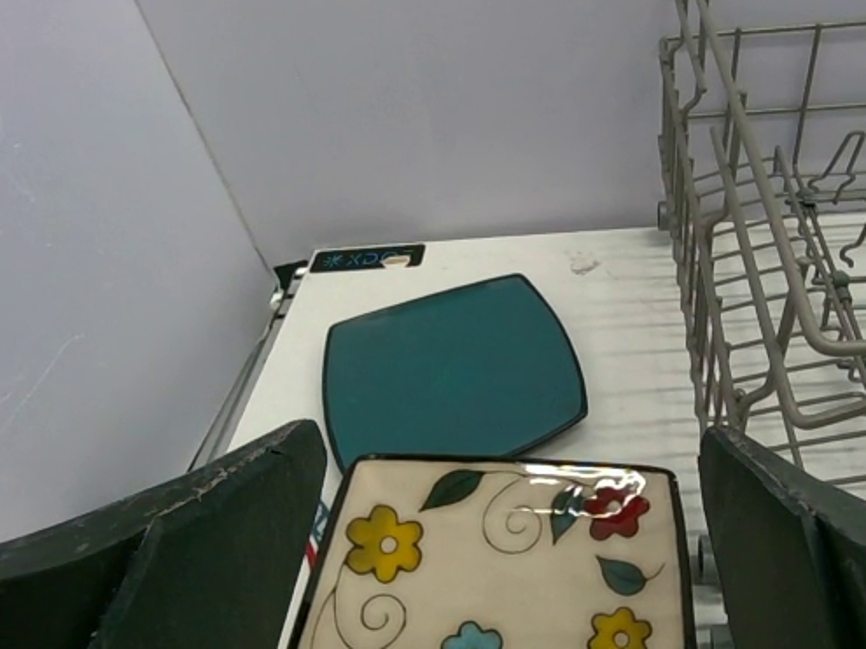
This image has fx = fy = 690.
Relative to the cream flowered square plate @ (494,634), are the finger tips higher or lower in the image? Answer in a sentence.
In the image, the finger tips appear higher than the cream flowered square plate @ (494,634).

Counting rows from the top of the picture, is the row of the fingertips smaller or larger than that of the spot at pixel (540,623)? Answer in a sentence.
The row number is smaller for the fingertips.

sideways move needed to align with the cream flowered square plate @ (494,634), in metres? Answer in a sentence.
Seen from the wrist camera, the cream flowered square plate @ (494,634) is offset from the fingertips by 0.016 m left.

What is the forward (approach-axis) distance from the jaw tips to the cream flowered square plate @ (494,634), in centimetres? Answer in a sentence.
Along where the gripper points, the separation between its tips and the cream flowered square plate @ (494,634) is 3.8 cm.

